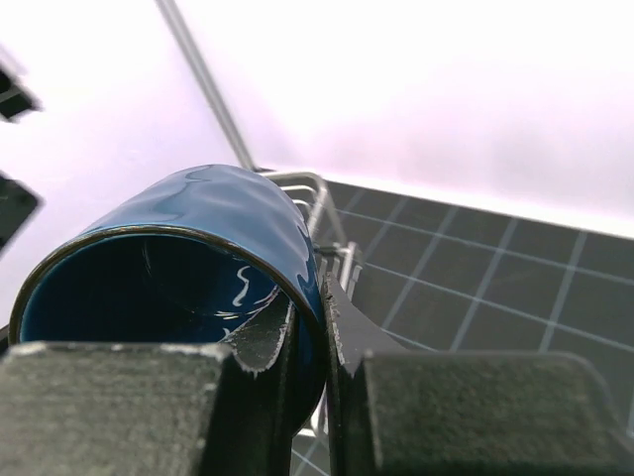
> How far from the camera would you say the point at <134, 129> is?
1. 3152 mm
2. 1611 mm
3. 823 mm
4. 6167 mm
3
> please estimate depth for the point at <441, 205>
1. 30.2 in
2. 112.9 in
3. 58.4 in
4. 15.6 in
1
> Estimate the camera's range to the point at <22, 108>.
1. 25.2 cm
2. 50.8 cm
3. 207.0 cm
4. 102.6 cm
1
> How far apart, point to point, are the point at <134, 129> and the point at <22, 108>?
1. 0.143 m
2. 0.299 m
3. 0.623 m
3
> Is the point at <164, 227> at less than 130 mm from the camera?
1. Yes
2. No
1
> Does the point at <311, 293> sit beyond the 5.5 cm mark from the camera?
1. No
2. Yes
2
